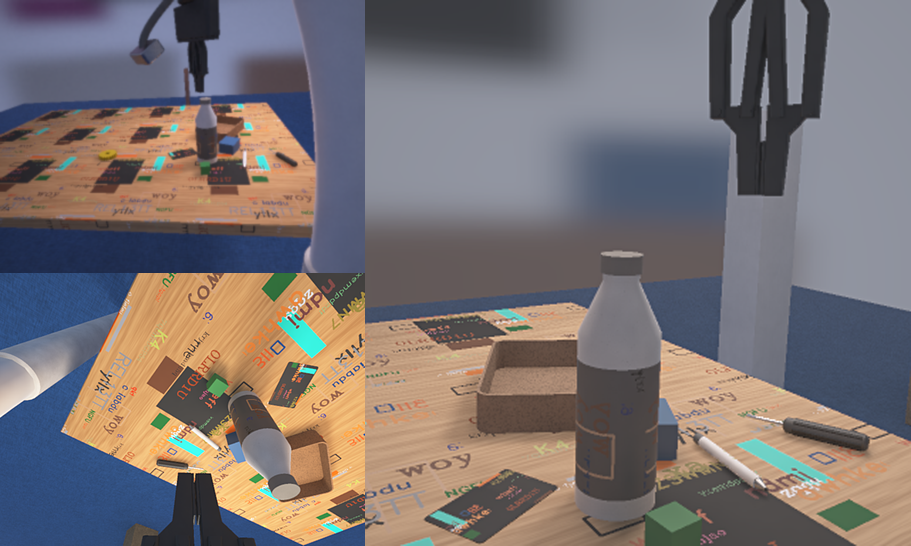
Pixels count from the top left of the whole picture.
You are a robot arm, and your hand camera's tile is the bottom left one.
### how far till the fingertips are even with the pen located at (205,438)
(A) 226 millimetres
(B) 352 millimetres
A

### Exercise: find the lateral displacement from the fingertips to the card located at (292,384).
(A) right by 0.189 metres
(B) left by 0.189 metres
A

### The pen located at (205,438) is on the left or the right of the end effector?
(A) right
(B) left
A

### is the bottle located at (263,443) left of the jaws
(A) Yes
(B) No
B

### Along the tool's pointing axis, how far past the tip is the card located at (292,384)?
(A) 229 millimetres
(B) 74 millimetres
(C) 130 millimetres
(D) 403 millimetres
A

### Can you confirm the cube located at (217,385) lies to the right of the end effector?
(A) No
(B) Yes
B

